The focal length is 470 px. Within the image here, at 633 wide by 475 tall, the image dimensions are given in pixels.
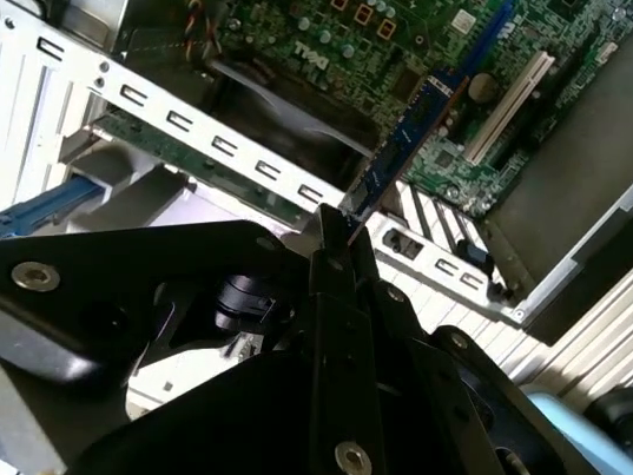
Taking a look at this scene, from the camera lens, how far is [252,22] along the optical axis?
0.333 m

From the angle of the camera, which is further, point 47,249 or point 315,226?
point 315,226

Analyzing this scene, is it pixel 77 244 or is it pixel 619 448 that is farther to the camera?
pixel 619 448

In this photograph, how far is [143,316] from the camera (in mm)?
75

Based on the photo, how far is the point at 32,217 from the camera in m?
0.299

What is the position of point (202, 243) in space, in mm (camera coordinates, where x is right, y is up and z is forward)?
(-25, -1, 100)

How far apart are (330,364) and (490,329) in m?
0.397

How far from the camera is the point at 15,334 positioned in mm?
65

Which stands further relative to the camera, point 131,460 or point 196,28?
point 196,28

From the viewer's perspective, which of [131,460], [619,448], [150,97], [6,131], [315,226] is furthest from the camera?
[619,448]

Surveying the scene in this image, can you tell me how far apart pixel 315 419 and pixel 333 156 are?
0.574ft

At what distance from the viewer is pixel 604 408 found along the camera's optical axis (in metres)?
0.464

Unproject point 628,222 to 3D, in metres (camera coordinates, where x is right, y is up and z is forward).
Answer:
(0.144, 0.007, 0.213)

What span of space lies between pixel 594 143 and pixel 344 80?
0.173m

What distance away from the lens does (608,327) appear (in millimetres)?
428

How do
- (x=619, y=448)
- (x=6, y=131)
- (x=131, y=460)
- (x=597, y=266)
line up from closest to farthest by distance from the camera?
(x=131, y=460), (x=597, y=266), (x=6, y=131), (x=619, y=448)

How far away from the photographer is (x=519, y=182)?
360 millimetres

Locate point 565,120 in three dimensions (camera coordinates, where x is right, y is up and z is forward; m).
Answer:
(0.182, 0.085, 0.341)

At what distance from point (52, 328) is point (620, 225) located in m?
0.234

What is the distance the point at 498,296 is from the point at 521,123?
16.3 cm

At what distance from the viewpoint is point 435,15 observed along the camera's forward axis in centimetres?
32.2

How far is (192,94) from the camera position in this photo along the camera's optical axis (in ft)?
0.747

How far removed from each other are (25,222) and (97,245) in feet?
0.833
